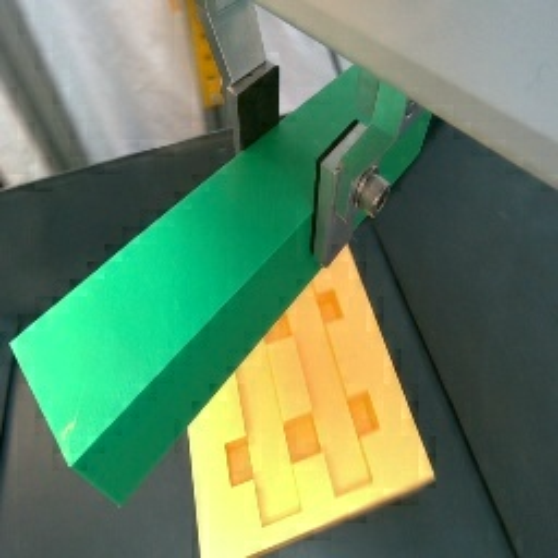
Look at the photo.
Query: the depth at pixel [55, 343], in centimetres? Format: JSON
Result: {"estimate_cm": 11}
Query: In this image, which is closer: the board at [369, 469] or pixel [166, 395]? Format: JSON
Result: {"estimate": "pixel [166, 395]"}
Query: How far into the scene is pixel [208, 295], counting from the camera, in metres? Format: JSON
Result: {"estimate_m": 0.12}
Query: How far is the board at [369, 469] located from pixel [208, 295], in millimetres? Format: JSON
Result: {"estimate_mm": 282}
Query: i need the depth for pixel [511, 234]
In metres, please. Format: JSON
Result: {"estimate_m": 0.38}
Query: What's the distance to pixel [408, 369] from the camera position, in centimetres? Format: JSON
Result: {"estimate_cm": 43}
